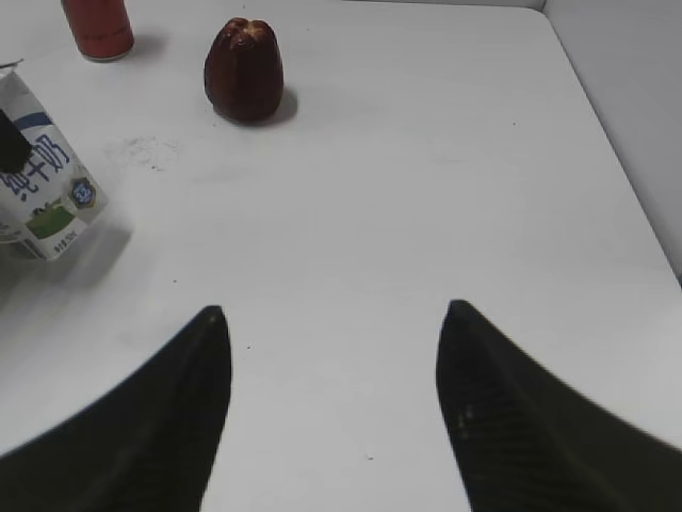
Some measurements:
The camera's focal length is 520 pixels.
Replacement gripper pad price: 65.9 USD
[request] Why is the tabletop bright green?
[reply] It isn't green; the tabletop is white.
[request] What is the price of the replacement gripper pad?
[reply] 65.9 USD
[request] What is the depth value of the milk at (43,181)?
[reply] 13 inches
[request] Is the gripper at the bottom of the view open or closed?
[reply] The gripper is open.
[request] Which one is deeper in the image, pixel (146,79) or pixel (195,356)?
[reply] pixel (146,79)
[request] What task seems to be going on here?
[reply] A robot seems to be handling objects on a white table, perhaps picking them up or moving them.
